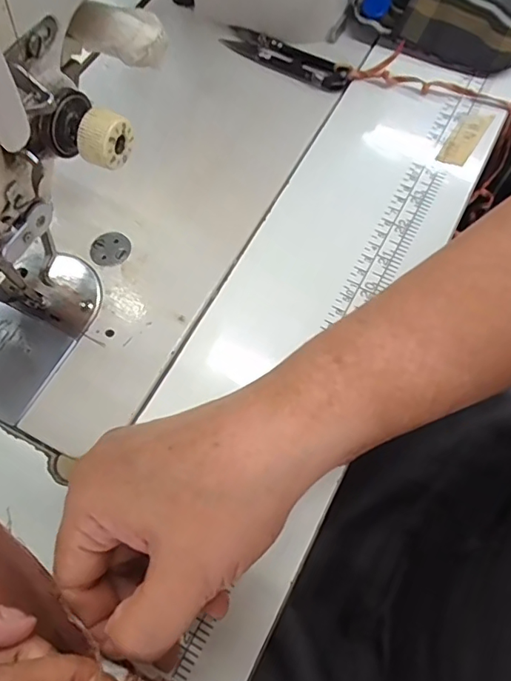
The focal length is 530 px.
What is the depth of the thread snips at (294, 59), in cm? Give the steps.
Opposite edges: (221, 39), (345, 87)
True span ≈ 9.7 cm
Span in pixels = √((345 − 221)² + (87 − 39)²) = 133 px
Distance = focal length × true span ÷ span in pixels = 530 × 9.7 ÷ 133 = 38.7 cm
